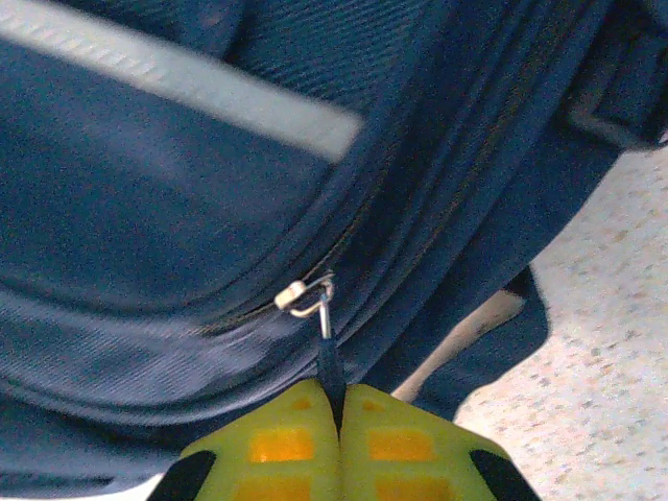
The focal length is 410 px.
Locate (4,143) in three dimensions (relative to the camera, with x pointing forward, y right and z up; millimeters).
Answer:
(93, -76, 25)

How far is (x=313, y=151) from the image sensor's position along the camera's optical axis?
0.091 m

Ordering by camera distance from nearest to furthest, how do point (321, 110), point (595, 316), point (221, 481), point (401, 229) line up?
point (221, 481) < point (321, 110) < point (401, 229) < point (595, 316)

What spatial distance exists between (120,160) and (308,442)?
0.075 metres

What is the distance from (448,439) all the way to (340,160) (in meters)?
0.059

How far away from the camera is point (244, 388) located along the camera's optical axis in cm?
11.5

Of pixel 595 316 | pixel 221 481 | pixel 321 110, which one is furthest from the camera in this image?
pixel 595 316

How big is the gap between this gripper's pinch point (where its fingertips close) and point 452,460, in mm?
37

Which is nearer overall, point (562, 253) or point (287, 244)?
point (287, 244)

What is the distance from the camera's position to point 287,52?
8.9cm

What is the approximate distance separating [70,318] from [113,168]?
0.038m

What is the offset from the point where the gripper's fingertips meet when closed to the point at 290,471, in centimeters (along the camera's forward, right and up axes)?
(-3.5, -0.8, 0.4)

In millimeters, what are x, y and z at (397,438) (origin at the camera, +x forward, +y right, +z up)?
(71, 11, -32)

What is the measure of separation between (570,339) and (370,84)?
0.147 metres

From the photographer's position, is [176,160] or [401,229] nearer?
[176,160]

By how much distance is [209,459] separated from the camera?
0.061 m

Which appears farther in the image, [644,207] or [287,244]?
[644,207]

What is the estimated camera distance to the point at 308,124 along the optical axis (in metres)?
0.090

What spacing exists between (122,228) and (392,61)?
7.3 centimetres

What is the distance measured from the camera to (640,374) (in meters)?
0.170

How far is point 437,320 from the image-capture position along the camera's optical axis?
6.22 inches

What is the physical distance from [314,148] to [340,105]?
0.035ft

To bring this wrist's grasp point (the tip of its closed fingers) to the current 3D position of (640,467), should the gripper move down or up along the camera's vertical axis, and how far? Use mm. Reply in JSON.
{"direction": "down", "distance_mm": 53}

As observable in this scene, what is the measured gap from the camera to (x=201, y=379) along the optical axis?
4.37 inches

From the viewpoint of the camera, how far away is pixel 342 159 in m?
0.091

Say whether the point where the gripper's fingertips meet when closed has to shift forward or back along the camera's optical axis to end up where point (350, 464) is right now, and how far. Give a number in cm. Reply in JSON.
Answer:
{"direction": "back", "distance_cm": 3.3}

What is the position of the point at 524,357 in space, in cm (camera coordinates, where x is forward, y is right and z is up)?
(17.5, 8.1, -4.4)
